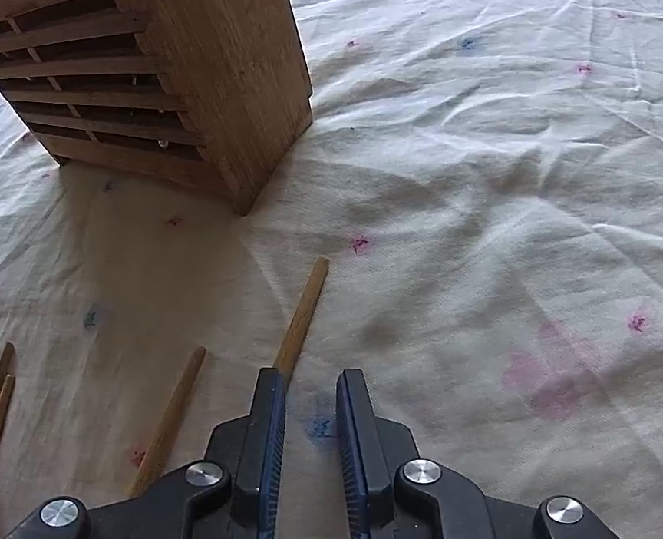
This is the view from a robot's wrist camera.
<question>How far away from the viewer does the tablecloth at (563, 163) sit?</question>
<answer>15.3 cm</answer>
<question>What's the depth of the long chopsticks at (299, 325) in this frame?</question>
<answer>14.2 cm</answer>
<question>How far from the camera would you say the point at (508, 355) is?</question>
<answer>12.3 cm</answer>
